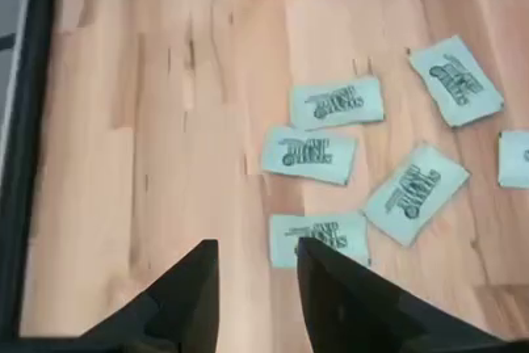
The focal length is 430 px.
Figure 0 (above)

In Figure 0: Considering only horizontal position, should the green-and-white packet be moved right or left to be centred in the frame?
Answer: left
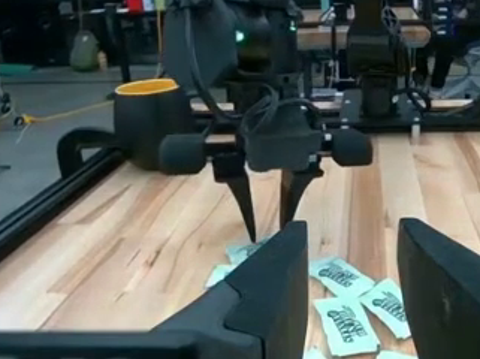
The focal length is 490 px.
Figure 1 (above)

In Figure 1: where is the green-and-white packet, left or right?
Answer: right
